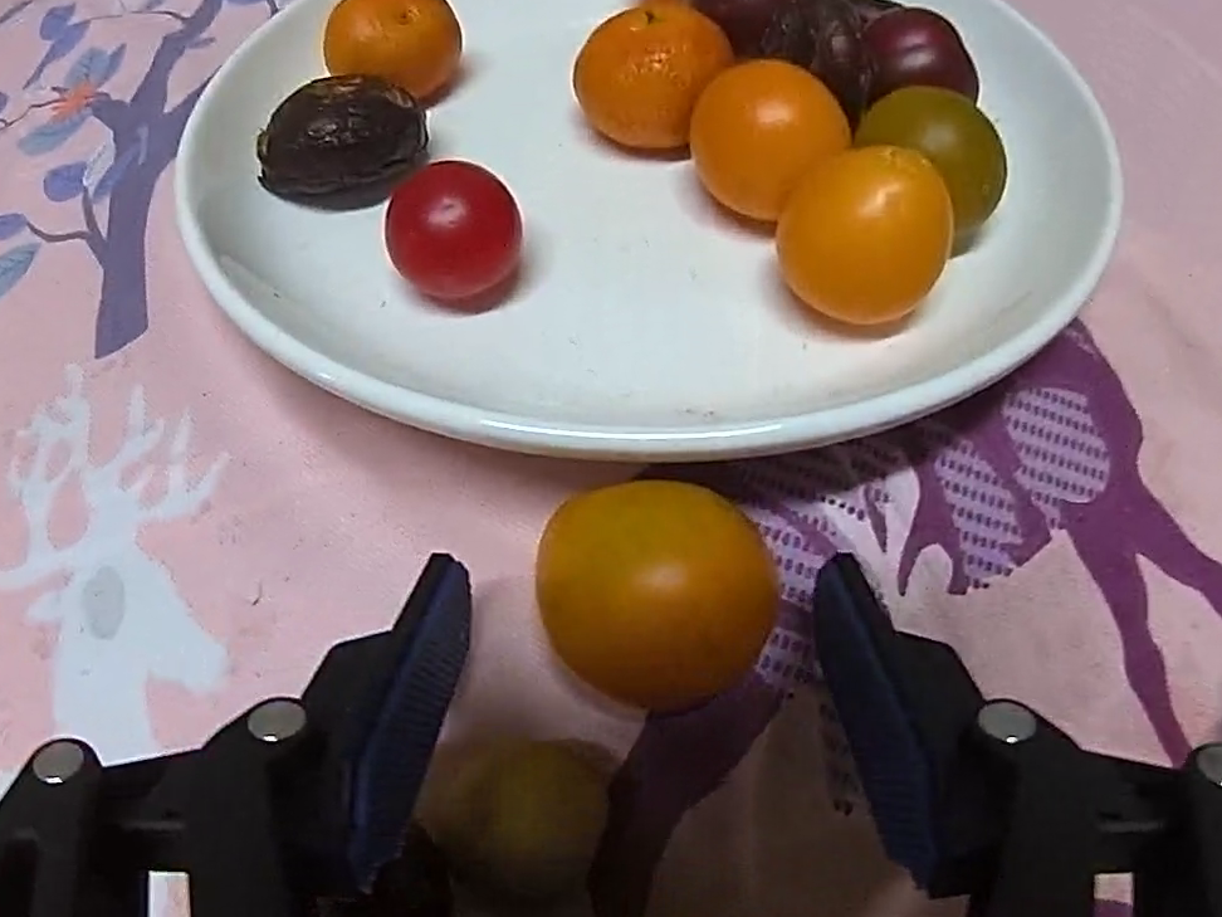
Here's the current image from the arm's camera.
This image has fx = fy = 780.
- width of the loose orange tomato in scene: 1.5in.
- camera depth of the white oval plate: 6.3in.
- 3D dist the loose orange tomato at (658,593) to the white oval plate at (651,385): 2.3in.
